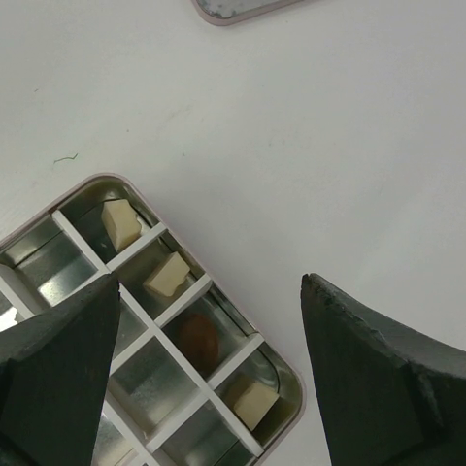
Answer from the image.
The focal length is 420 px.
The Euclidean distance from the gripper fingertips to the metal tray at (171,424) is 0.115 m.
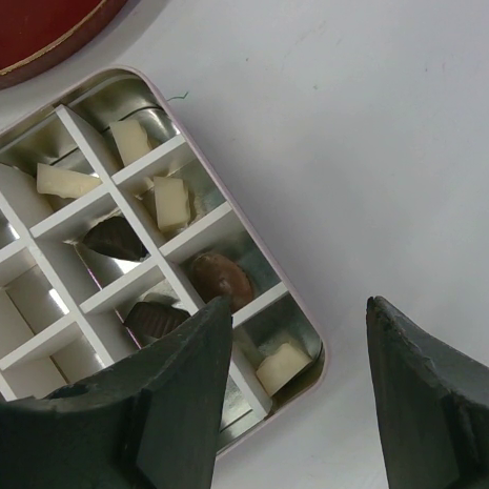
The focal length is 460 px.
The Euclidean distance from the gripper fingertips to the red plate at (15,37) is 0.250 m.
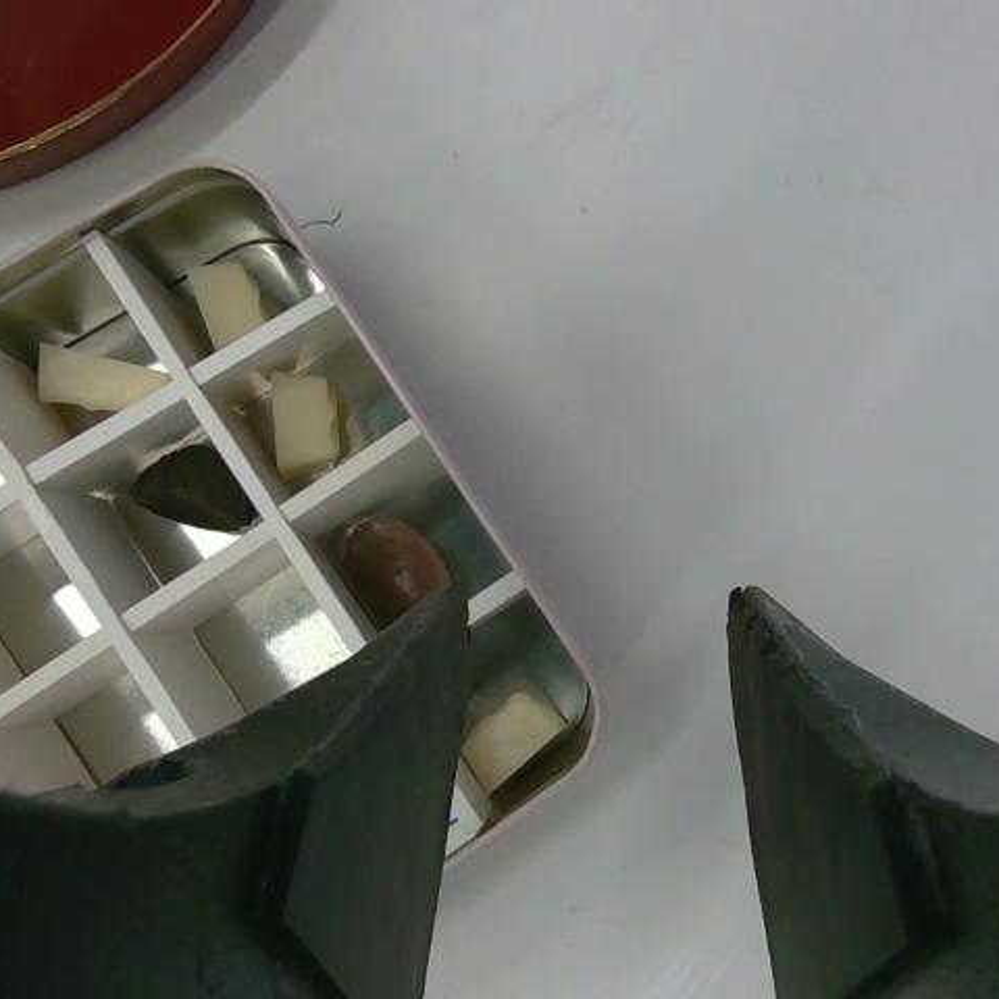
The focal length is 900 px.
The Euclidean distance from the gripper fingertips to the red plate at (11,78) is 0.263 m.
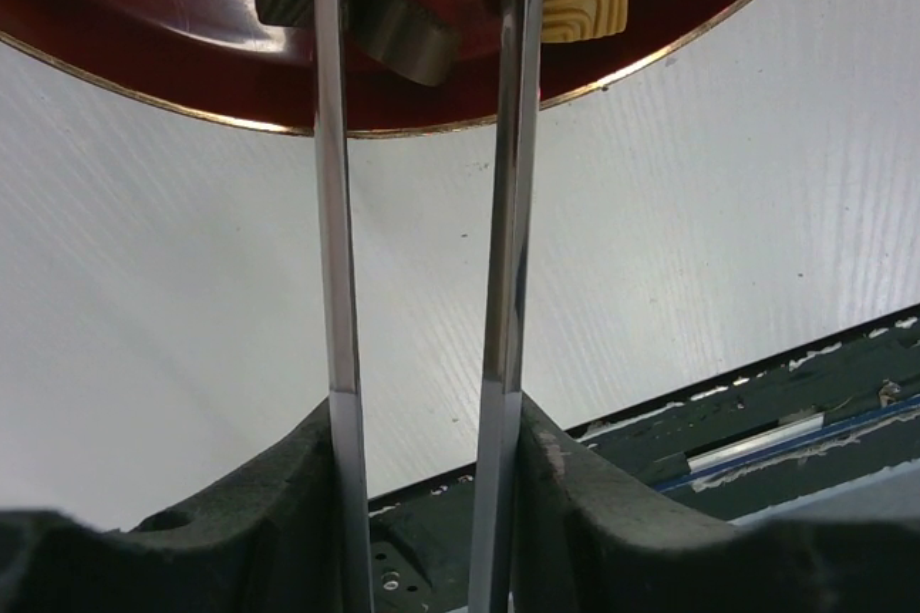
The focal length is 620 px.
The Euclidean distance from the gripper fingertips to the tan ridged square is 0.102 m.
